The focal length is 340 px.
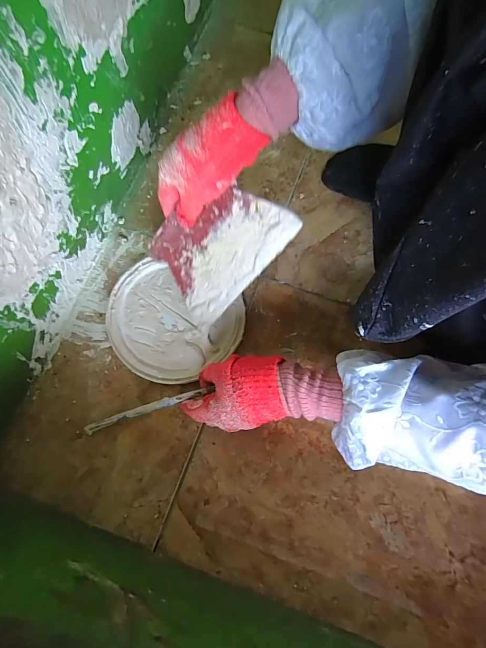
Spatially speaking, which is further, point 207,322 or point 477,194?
point 207,322

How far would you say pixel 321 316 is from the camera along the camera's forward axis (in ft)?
1.54

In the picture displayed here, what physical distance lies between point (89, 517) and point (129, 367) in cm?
18.2

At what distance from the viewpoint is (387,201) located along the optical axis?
265mm

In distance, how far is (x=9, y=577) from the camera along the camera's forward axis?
0.854ft

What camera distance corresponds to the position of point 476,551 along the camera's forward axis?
0.40m

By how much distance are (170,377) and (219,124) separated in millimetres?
282

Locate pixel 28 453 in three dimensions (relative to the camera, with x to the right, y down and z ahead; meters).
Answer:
(-0.262, 0.159, 0.404)

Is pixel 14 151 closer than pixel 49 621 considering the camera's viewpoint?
No

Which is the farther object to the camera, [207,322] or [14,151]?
[207,322]

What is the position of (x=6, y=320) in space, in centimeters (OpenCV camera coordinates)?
(-25.6, -0.2, 36.3)

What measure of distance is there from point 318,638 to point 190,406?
284mm

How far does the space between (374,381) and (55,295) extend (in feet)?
1.26

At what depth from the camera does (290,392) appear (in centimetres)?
33.7

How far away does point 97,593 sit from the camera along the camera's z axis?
11.11 inches

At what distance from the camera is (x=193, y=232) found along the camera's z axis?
15.94 inches

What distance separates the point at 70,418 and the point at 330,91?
1.464 ft

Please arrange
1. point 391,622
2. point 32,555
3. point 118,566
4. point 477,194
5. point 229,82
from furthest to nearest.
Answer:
point 229,82 > point 391,622 > point 118,566 > point 32,555 > point 477,194

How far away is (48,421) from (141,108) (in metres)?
0.44

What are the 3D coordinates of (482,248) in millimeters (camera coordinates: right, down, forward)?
(122, -38, 179)

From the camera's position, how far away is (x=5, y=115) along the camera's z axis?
293mm

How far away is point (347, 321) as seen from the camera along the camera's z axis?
0.47 metres

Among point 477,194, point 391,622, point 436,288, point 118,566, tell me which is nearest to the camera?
point 477,194
